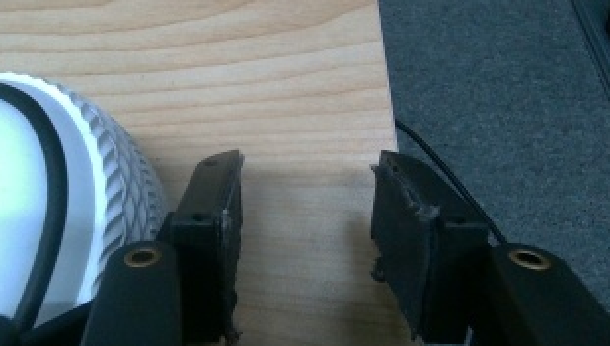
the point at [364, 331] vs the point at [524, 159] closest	point at [364, 331]
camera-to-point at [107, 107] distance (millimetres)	130
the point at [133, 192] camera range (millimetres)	73
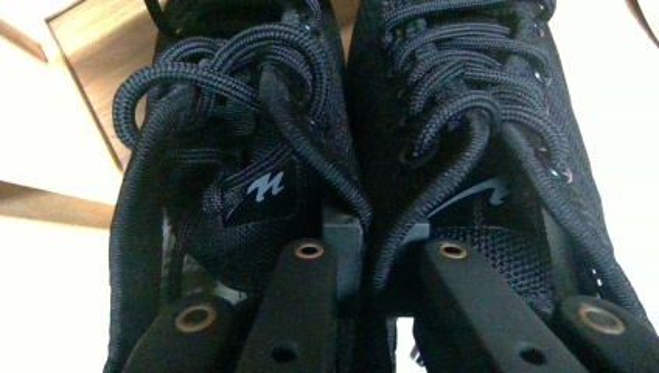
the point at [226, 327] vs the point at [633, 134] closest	point at [226, 327]
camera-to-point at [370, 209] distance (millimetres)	87
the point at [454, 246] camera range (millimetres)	76
